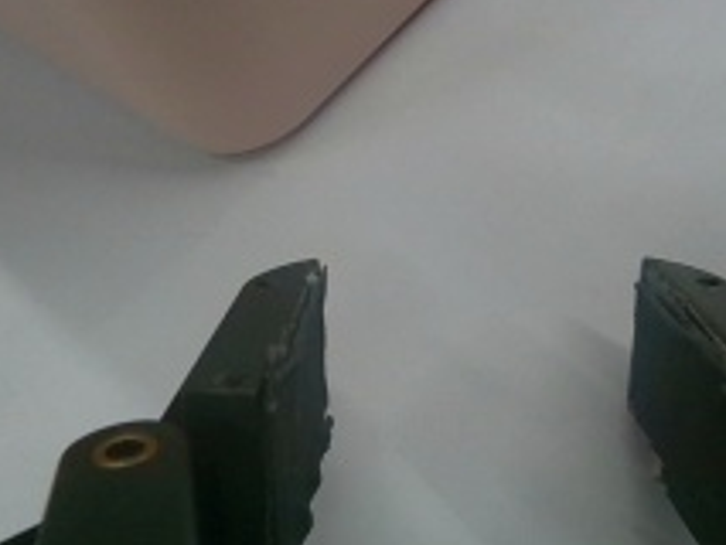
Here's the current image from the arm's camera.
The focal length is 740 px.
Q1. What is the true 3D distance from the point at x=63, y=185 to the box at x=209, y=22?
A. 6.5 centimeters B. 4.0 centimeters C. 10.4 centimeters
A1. A

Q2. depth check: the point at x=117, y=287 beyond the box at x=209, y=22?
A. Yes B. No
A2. A

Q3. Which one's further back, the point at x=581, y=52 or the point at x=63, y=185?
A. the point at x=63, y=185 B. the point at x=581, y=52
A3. A

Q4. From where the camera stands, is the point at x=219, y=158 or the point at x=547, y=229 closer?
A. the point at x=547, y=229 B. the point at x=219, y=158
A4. A

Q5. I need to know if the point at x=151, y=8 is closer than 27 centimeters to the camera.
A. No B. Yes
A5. B

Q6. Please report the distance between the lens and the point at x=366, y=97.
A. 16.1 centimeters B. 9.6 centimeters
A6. A

